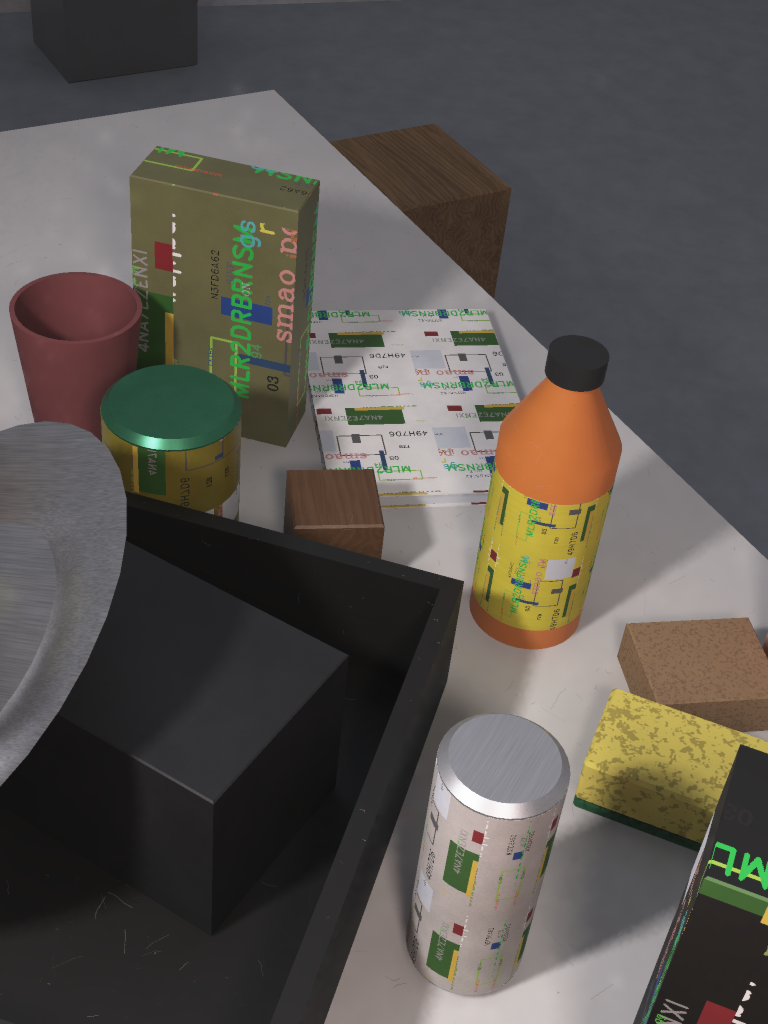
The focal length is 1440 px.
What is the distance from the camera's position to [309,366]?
964mm

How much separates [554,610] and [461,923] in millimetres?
227

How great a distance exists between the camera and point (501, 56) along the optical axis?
312.3 centimetres

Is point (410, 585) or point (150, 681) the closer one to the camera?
point (150, 681)

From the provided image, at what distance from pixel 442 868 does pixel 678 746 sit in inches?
6.98

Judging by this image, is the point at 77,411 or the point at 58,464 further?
the point at 77,411

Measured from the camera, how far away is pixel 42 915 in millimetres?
641

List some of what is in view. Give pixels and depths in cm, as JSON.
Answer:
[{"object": "book", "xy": [410, 401], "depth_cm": 94.4}, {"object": "box", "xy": [227, 279], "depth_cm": 84.3}]

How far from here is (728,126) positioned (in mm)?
2956

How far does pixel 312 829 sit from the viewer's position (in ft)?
2.261

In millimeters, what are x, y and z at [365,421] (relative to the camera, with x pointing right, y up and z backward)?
(-12, 58, -924)

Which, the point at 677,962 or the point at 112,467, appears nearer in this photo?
the point at 677,962

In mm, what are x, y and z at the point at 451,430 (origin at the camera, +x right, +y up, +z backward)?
(43, 52, -924)

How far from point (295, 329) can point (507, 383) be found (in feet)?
0.576

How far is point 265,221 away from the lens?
2.664ft

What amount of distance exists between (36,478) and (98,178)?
0.568 m

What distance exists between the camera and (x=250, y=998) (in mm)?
619

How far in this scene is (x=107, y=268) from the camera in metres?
1.054
